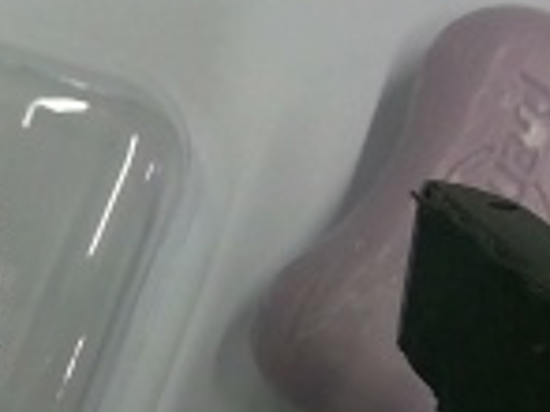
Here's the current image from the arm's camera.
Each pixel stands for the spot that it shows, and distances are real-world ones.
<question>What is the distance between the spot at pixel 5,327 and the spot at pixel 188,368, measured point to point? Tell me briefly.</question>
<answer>Roughly 0.043m in a straight line.</answer>
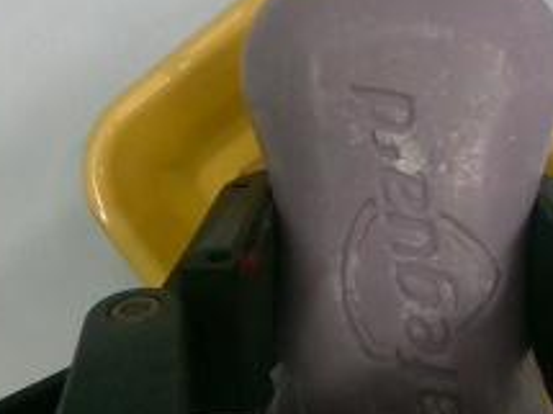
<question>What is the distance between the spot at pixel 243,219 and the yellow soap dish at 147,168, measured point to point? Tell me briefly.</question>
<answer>Roughly 0.059m in a straight line.</answer>
